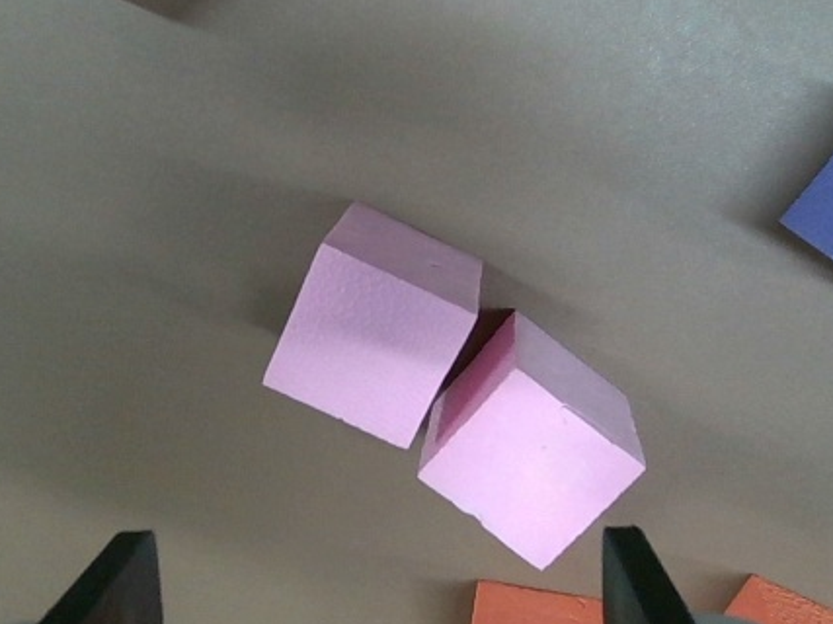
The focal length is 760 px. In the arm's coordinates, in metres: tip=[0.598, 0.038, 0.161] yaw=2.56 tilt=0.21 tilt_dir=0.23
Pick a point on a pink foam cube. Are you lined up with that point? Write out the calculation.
Pink foam cube: at (385, 311)
Spot straight below the gripper: (440, 357)
Error right in the picture ~ -0.019 m
Error up in the picture ~ 0.016 m
Picture right, in the arm's axes = (cos(yaw), sin(yaw)) = (cos(2.56), sin(2.56)) = (-0.836, 0.549)
Picture up, in the arm's axes = (-sin(yaw), cos(yaw)) = (-0.549, -0.836)
Move = error right * picture right + error up * picture up = -0.019 * (-0.836, 0.549) + 0.016 * (-0.549, -0.836) = (0.007, -0.024) m
Goal = tip + move = (0.598, 0.038) + (0.007, -0.024) = (0.605, 0.014) m
Length of the move = sqrt(0.007**2 + (-0.024)**2) = 0.025 m
Lined up (within 0.02 m)? 0.025 >= 0.02, so no
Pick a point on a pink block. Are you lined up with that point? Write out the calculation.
Pink block: at (533, 447)
Spot straight below the gripper: (440, 357)
Error right in the picture ~ 0.034 m
Error up in the picture ~ -0.035 m
Picture right, in the arm's axes = (cos(yaw), sin(yaw)) = (cos(2.56), sin(2.56)) = (-0.836, 0.549)
Picture up, in the arm's axes = (-sin(yaw), cos(yaw)) = (-0.549, -0.836)
Move = error right * picture right + error up * picture up = 0.034 * (-0.836, 0.549) + (-0.035) * (-0.549, -0.836) = (-0.009, 0.048) m
Goal = tip + move = (0.598, 0.038) + (-0.009, 0.048) = (0.589, 0.086) m
Length of the move = sqrt((-0.009)**2 + 0.048**2) = 0.049 m
Lined up (within 0.02 m)? 0.049 >= 0.02, so no
